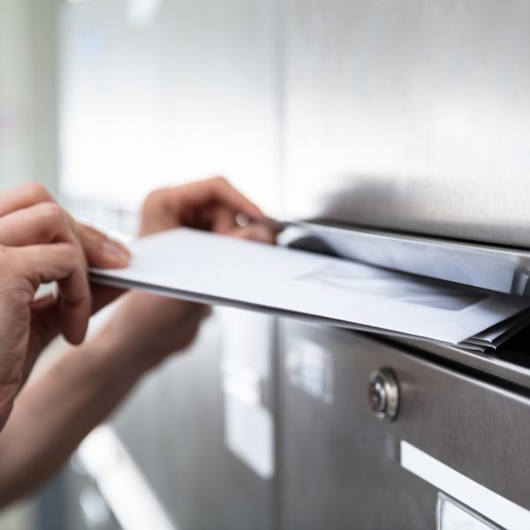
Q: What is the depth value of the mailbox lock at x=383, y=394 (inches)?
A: 16
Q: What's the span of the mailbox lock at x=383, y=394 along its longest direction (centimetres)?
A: 2
